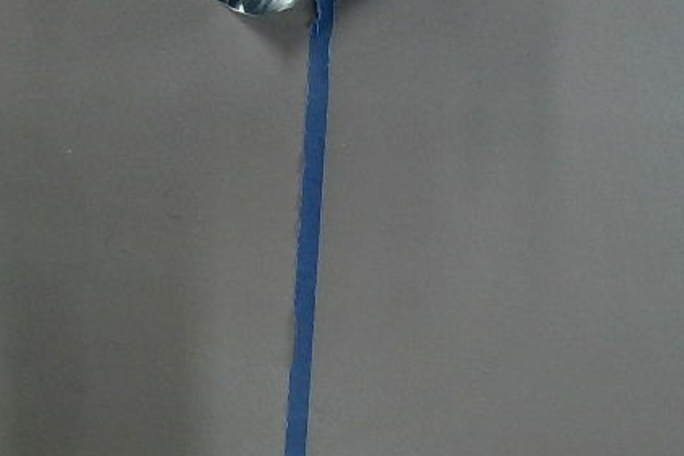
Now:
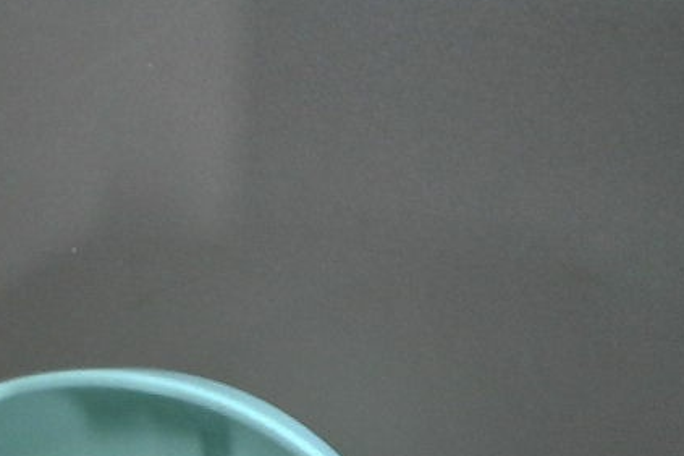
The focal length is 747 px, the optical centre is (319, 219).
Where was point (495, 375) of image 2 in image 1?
out of view
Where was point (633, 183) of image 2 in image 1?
out of view
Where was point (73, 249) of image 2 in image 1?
out of view
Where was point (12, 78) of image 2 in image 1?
out of view
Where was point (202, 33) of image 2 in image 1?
out of view
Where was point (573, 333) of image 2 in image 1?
out of view
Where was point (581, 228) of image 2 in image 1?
out of view
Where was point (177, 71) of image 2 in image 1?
out of view
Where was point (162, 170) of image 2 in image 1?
out of view
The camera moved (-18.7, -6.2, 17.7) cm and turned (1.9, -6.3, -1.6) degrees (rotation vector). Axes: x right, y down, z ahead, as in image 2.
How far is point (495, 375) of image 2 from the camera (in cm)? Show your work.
Same point in image 1: out of view, so can't triangulate
Depth ≈ 18.7 cm
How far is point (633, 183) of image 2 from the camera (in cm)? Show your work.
Same point in image 1: out of view, so can't triangulate
Depth ≈ 18.2 cm
